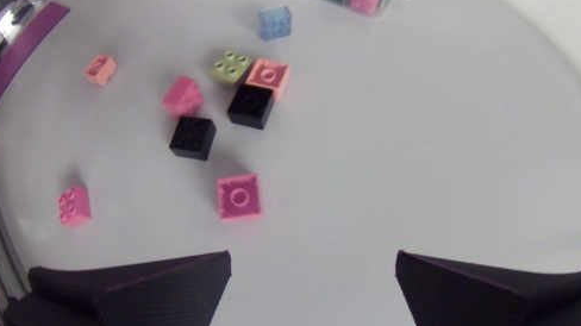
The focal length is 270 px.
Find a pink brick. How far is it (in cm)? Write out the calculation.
Position in the image: (236, 189)
Edges: (217, 200), (259, 194)
Apparent size = sqrt((259 - 217)^2 + (200 - 194)^2) = 42 px
Real size ≈ 3.2 cm
Distance from the camera = focal length * real size / apparent size = 270 * 3.2 / 42 = 20.6 cm
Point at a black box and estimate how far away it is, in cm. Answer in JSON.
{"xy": [251, 102], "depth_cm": 21.8}
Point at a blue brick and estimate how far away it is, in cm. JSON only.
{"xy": [275, 17], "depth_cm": 24.0}
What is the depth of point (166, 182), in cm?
21.2
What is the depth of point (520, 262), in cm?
22.1
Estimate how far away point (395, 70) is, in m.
0.27
